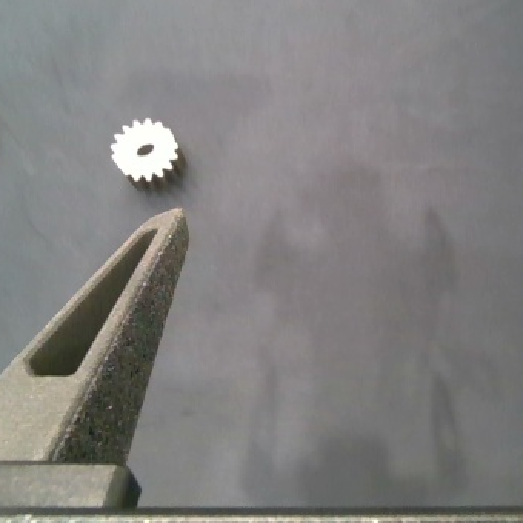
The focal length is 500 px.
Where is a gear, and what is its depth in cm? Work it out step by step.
Position in the image: (145, 146)
Edge pixels: (120, 168), (170, 132)
Apparent size = √((170 - 120)² + (168 - 132)²) = 62 px
Real size ≈ 4.2 cm
Depth = focal length · real size / apparent size = 500 · 4.2 / 62 = 33.9 cm
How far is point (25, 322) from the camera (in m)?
0.321
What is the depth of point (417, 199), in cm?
36.5
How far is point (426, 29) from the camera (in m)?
0.413
